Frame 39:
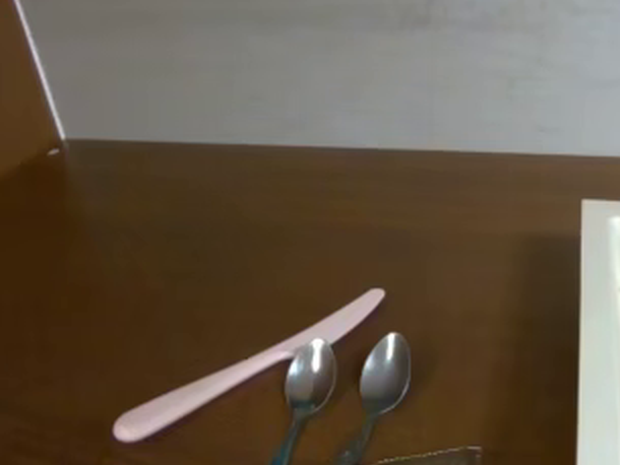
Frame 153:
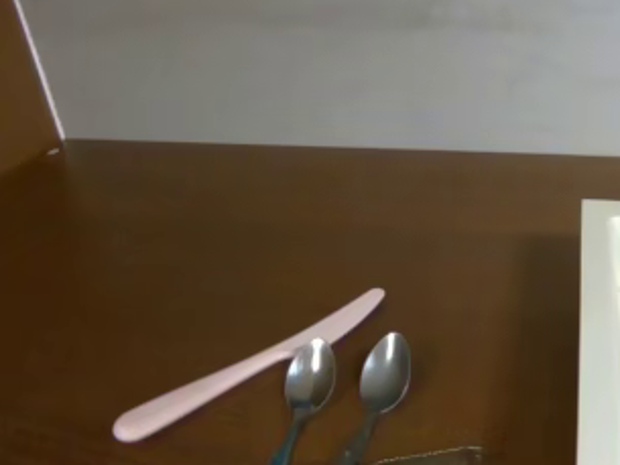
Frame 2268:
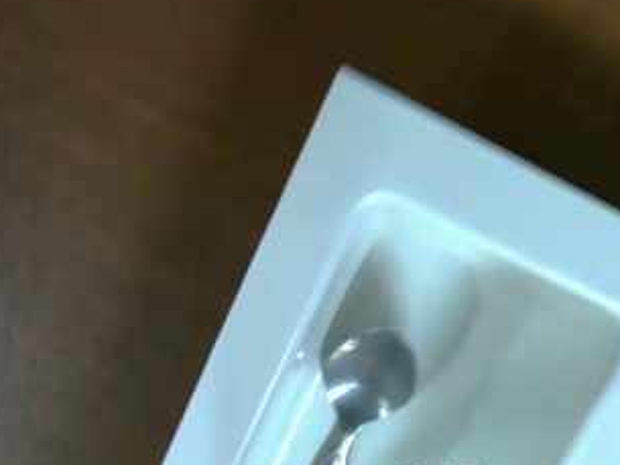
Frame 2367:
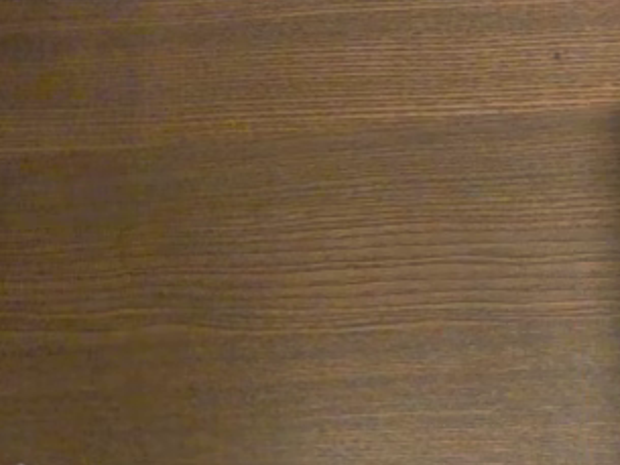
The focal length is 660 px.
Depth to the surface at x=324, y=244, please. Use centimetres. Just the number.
35.2

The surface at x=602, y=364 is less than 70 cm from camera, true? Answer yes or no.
Yes

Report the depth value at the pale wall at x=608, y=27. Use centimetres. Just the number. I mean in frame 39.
51.4

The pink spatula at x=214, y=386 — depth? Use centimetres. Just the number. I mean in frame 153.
37.9

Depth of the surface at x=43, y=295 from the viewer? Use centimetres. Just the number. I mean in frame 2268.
22.2

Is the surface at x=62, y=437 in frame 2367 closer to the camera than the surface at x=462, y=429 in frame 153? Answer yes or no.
No

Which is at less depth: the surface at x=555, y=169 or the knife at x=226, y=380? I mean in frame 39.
knife at x=226, y=380

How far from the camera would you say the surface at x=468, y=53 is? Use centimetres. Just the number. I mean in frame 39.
56.9

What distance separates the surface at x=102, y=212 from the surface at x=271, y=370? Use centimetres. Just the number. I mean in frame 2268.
8.2

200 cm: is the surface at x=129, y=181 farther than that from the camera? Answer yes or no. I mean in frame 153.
No

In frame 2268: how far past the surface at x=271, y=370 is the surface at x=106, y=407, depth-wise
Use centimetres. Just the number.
6.2

